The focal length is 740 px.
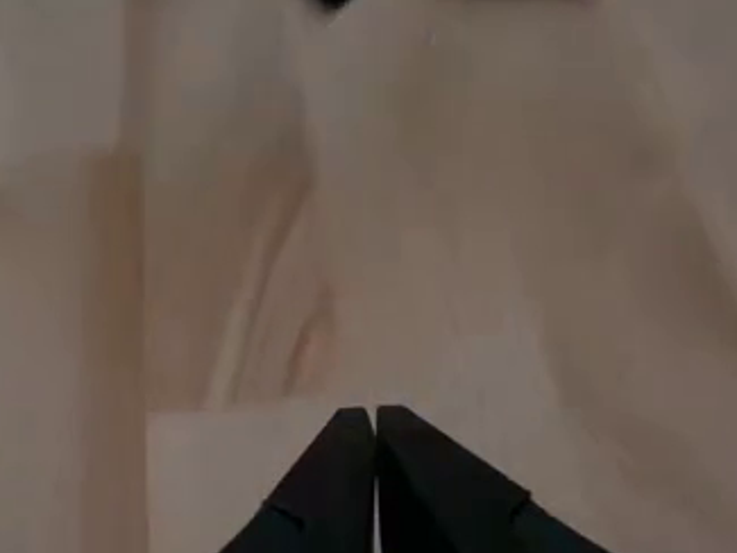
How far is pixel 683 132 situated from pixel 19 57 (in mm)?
194

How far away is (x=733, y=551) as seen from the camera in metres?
0.15

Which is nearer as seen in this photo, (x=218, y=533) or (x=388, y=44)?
(x=218, y=533)

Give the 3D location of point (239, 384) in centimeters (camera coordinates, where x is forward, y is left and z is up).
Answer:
(16.6, 3.0, -2.5)

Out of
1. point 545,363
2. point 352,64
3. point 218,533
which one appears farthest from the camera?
point 352,64

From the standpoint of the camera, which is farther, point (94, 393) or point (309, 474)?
point (94, 393)

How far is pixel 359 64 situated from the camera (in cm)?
21.9

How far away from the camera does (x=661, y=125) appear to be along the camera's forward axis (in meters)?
0.21

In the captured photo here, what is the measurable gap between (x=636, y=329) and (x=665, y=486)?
3.7 cm

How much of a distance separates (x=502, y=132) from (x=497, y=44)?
3.4 centimetres

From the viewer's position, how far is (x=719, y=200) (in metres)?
0.20

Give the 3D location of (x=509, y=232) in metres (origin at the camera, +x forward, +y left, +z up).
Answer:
(0.189, -0.035, 0.011)

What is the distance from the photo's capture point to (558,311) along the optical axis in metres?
0.18

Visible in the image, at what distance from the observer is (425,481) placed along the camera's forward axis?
7.9cm

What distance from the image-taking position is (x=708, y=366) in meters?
0.17

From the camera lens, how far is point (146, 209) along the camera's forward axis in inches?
7.49

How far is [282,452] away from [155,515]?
3.0cm

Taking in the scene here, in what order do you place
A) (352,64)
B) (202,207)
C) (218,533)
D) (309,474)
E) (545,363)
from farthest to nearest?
(352,64), (202,207), (545,363), (218,533), (309,474)

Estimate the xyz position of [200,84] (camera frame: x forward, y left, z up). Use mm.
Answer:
(214, 49, 56)

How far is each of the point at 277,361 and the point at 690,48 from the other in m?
0.15

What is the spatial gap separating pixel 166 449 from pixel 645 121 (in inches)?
6.02

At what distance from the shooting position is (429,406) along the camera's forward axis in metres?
0.17

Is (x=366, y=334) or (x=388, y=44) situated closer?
(x=366, y=334)
